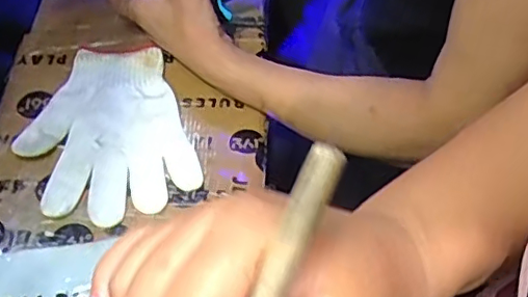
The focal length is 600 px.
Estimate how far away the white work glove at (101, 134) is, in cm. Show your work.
Edges: (84, 49), (141, 213)
Real size ≈ 15.9 cm
Size in the image = √((141 - 84)² + (213 - 49)²) = 174 px
Depth = focal length × real size / size in the image = 600 × 15.9 / 174 = 54.8 cm
